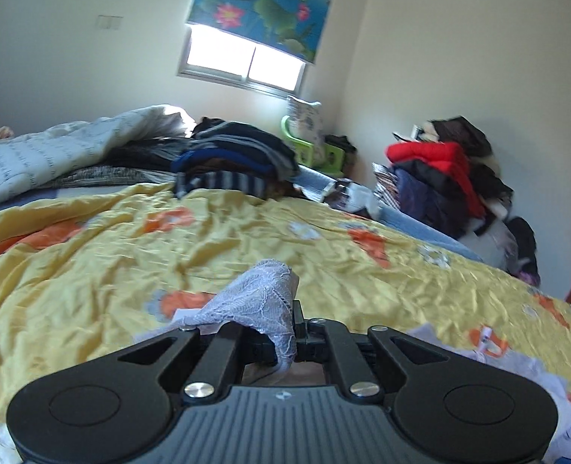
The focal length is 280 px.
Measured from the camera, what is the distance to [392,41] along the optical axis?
6.994 feet

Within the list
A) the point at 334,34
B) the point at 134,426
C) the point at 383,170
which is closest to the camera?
the point at 134,426

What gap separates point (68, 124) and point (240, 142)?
2.690ft

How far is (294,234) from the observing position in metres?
0.52

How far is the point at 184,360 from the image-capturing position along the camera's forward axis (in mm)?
72

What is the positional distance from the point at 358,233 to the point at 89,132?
951 millimetres

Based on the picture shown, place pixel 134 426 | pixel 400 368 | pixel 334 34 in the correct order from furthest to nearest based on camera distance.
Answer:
pixel 334 34
pixel 400 368
pixel 134 426

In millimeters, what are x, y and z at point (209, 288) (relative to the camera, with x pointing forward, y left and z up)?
(318, 89, -65)

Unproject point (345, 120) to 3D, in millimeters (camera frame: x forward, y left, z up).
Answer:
(2683, -611, 1135)

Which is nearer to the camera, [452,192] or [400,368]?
[400,368]

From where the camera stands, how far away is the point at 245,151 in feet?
2.08

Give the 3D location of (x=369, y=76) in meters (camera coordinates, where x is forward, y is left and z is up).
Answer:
(2.391, -0.831, 1.536)

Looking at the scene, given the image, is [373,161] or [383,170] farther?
[373,161]

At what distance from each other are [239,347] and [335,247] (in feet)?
1.44

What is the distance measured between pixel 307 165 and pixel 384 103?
1075 millimetres

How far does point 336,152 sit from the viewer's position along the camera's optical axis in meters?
2.34

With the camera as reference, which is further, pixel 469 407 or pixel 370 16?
pixel 370 16

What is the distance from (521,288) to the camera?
55.8 cm

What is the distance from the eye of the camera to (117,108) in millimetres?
1477

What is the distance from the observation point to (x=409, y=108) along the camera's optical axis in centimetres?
213.6

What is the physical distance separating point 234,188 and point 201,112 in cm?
159.0

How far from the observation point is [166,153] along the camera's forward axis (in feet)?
2.56

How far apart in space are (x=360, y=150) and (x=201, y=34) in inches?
69.12
